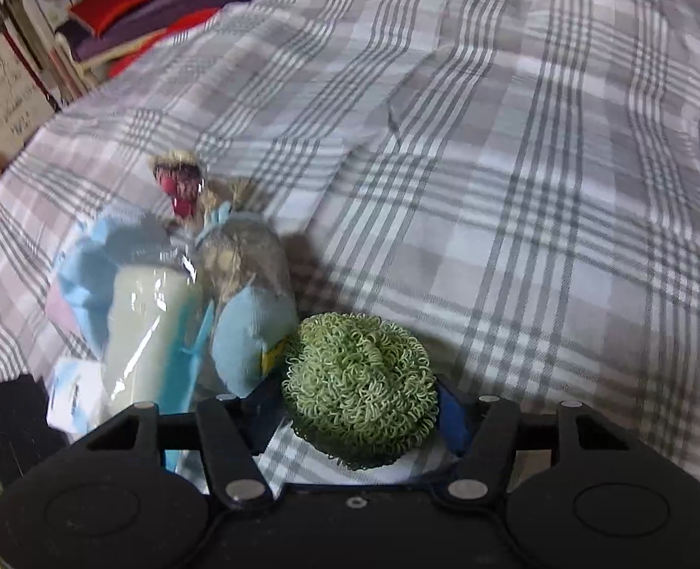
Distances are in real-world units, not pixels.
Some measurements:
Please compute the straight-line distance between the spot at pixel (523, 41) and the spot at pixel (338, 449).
388 mm.
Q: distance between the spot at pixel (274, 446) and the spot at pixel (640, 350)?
189 mm.
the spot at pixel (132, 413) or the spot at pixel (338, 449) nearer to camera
The spot at pixel (132, 413).
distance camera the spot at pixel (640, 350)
146 mm.
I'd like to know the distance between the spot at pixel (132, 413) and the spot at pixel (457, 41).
416 mm.
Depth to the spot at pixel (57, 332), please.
257 mm.
